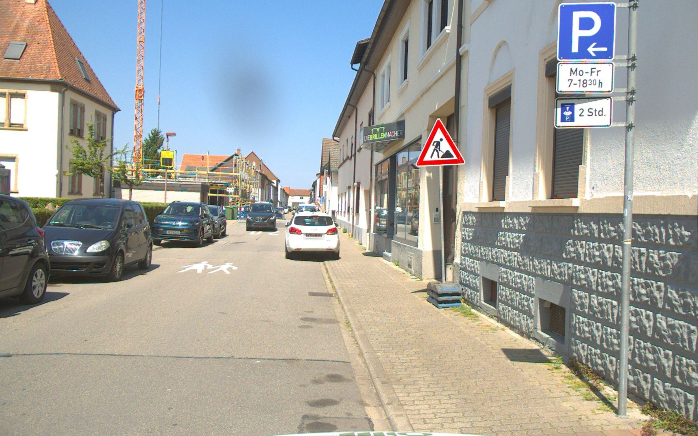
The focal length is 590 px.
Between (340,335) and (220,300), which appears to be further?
(220,300)

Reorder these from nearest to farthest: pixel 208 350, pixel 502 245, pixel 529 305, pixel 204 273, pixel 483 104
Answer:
1. pixel 208 350
2. pixel 529 305
3. pixel 502 245
4. pixel 483 104
5. pixel 204 273

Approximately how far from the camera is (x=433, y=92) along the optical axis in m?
13.0

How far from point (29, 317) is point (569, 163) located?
7122 millimetres

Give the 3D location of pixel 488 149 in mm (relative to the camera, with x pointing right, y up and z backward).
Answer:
(2066, 965, -9078)

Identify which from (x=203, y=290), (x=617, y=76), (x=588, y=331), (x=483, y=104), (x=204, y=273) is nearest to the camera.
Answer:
(x=617, y=76)

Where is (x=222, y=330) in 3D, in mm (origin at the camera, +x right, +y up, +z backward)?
(-1689, -1409, -7481)

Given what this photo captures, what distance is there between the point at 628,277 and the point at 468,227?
4.89 metres

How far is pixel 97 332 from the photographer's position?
7064 millimetres

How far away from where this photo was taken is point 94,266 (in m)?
11.4

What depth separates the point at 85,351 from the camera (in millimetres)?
6160

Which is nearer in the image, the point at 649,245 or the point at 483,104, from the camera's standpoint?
the point at 649,245

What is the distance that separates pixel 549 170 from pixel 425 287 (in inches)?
216

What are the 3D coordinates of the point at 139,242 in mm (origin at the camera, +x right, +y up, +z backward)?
(-4888, -617, -13304)

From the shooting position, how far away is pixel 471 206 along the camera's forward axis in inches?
379

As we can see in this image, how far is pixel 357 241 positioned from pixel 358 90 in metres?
7.07

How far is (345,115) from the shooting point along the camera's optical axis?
3669cm

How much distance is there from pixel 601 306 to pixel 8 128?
35907 millimetres

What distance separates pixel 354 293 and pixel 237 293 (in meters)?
2.23

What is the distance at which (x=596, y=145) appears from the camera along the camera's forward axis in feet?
18.6

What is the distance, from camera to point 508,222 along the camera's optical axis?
7.98 meters

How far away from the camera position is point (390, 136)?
1695 centimetres

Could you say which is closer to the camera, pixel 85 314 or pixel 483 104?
pixel 85 314
